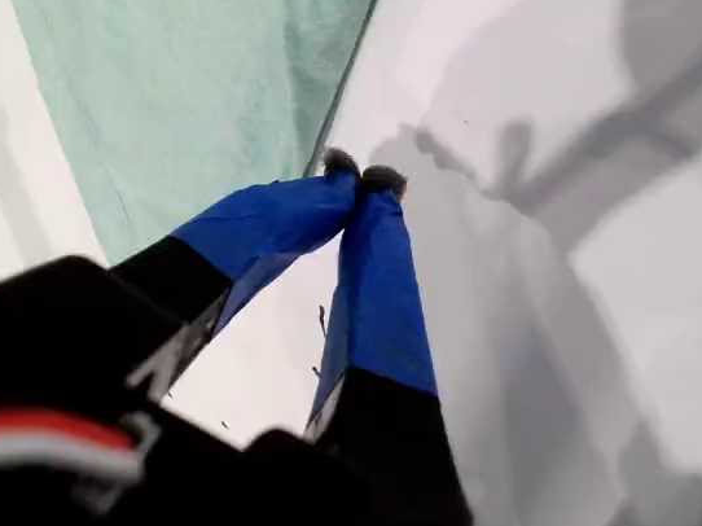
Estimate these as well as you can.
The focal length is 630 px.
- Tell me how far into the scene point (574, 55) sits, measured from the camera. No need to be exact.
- 16 cm
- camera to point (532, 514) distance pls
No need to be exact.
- 20 cm
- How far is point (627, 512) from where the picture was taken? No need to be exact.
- 18 cm
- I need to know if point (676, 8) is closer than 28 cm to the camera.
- yep
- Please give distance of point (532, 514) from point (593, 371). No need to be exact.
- 5 cm
